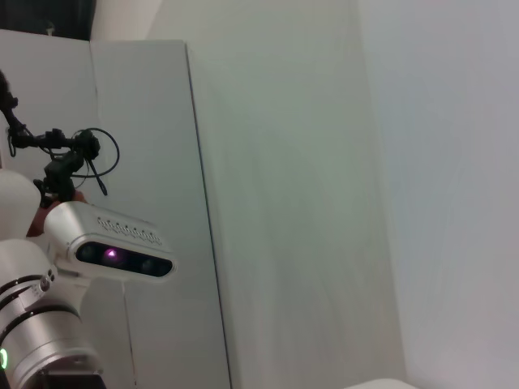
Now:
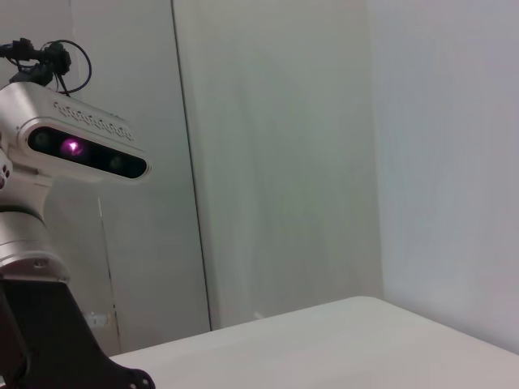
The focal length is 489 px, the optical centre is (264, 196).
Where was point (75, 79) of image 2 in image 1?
[102, 162]
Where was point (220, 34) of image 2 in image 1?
[238, 117]
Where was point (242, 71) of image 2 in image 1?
[258, 150]
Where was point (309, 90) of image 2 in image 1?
[322, 168]
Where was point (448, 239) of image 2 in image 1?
[463, 317]
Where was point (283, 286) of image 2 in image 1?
[305, 361]
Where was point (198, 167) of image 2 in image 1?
[218, 240]
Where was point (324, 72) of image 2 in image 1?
[336, 152]
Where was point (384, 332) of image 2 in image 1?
out of view
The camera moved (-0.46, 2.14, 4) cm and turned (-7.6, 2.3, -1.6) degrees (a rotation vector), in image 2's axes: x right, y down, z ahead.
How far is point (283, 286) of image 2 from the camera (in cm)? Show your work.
Match in image 1: (305, 361)
Lens distortion: small
Without the rotation = (305, 361) rotated by (7.6, -2.3, 1.6) degrees = (281, 292)
Shift in y = 292 - 286 = 6 px, too small to triangulate
Depth ≈ 132.5 cm
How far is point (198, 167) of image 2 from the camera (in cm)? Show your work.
Match in image 1: (218, 240)
Lens distortion: small
Without the rotation = (218, 240) rotated by (7.6, -2.3, 1.6) degrees = (198, 173)
Shift in y = 173 - 167 = 6 px, too small to triangulate
Depth ≈ 169.8 cm
